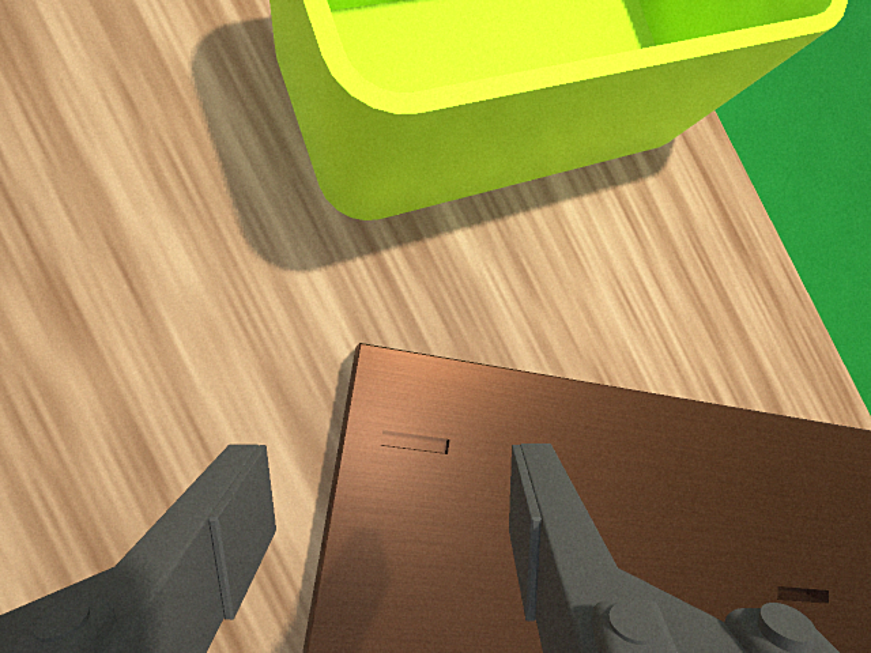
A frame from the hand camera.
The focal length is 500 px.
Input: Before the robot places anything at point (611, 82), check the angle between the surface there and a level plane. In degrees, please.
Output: 90°
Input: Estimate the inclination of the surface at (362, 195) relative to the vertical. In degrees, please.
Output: 0°
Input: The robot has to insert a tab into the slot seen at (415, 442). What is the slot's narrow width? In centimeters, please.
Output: 0.5 cm
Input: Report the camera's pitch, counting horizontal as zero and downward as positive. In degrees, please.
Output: 75°
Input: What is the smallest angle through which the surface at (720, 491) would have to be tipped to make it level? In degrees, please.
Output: 0°
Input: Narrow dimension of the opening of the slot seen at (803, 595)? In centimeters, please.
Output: 0.5 cm
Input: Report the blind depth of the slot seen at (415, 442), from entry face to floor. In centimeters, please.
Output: 0.4 cm
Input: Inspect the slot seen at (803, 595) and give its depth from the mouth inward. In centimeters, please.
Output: 0.9 cm
